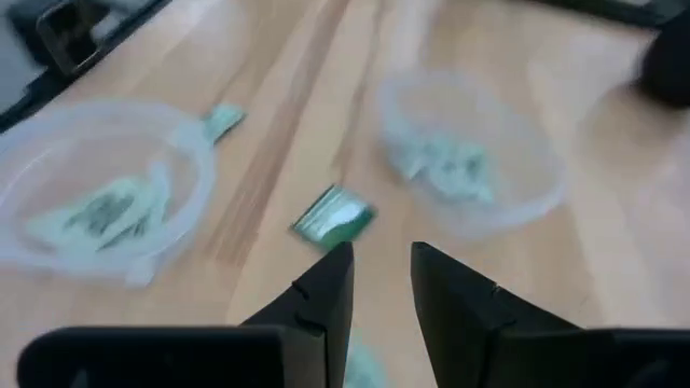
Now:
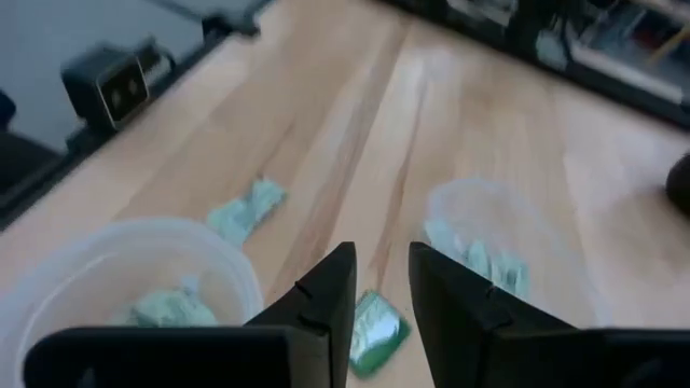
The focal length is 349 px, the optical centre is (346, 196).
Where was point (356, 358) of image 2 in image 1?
[317, 238]
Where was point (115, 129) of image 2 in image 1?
[71, 76]
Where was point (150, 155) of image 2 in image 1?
[109, 94]
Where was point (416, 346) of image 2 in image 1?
[381, 226]
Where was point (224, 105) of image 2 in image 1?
[179, 47]
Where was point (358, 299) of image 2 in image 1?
[321, 192]
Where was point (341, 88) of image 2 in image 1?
[295, 24]
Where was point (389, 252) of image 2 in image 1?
[350, 153]
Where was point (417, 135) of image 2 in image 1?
[374, 56]
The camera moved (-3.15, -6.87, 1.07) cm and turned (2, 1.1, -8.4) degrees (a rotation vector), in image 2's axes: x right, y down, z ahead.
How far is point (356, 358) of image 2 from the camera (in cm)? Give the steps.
Match in image 1: (317, 238)
Lens distortion: small
Corrected for the turn = (317, 238) rotated by (-2, -1.1, 8.4) degrees = (303, 245)
Parallax in y = 245 - 358 = -113 px
Pixels from centre = 245 - 196 = 49 px
Depth = (focal length * move down - pixels from centre * move ahead) / parallax = (349 * (-6.87) - 49 * 1.07) / (-113) = (-2397.63 - 52.43) / (-113) = -2450.06 / (-113) = 21.7 cm
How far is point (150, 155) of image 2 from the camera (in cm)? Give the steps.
Match in image 1: (109, 94)
Lens distortion: small
Corrected for the turn = (109, 94) rotated by (-2, -1.1, 8.4) degrees = (119, 72)
Parallax in y = 72 - 155 = -83 px
Pixels from centre = 72 - 196 = -124 px
Depth = (focal length * move down - pixels from centre * move ahead) / parallax = (349 * (-6.87) - (-124) * 1.07) / (-83) = (-2397.63 - (-132.68)) / (-83) = -2264.95 / (-83) = 27.3 cm
